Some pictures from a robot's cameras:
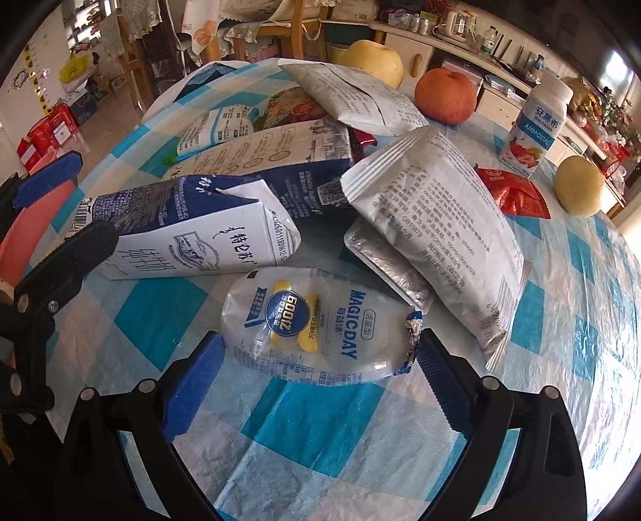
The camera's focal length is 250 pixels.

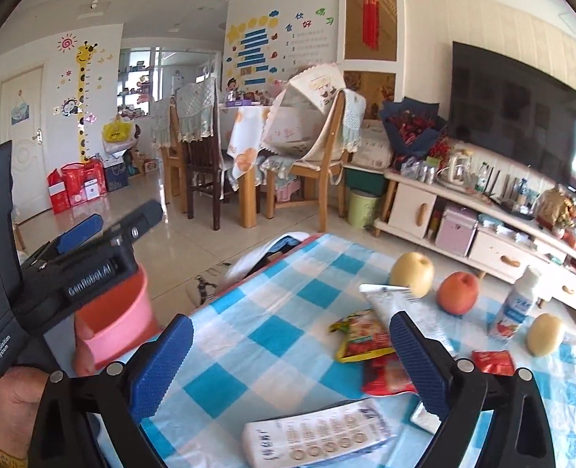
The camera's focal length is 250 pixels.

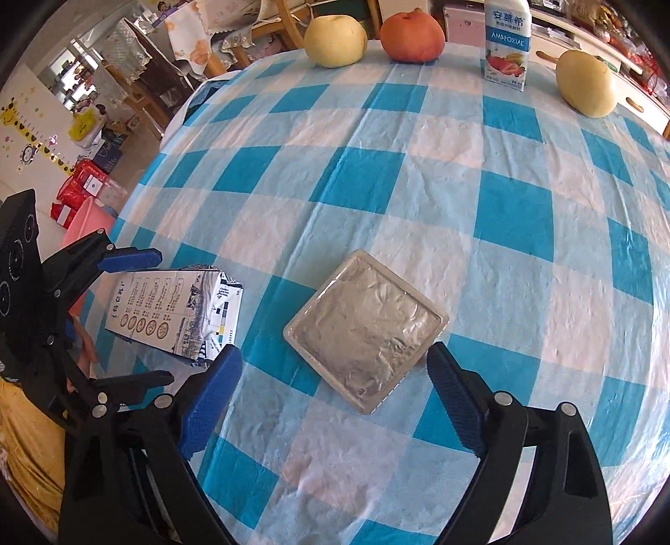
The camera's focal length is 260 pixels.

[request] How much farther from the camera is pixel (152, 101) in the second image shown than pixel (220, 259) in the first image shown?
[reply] 312.7 centimeters
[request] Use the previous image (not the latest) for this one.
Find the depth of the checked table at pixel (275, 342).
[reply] 29.6 centimeters
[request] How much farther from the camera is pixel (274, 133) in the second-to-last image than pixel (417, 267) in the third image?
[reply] 129.0 centimeters
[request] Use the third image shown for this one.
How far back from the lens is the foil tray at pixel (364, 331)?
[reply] 12.3 centimeters
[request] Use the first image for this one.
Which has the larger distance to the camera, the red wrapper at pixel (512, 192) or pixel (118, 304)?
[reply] The red wrapper at pixel (512, 192)
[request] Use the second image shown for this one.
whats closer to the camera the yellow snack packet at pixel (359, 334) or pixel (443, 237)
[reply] The yellow snack packet at pixel (359, 334)
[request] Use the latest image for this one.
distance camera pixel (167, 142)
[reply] 32.4 centimeters
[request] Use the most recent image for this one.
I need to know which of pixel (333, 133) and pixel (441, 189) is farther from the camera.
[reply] Pixel (333, 133)
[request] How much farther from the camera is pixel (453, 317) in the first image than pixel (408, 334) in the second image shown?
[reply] 4.7 centimeters
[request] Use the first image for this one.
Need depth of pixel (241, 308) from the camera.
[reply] 11.1 centimeters
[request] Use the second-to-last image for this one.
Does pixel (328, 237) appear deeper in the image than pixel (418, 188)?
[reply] No
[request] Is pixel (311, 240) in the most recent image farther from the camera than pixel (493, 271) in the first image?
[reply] Yes
